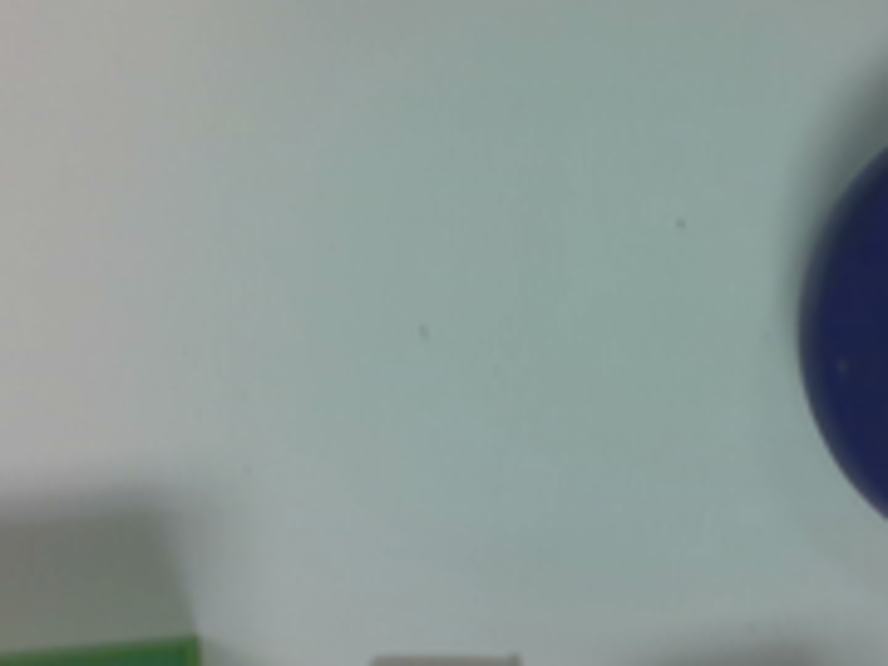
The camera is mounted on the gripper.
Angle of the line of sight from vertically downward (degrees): 6
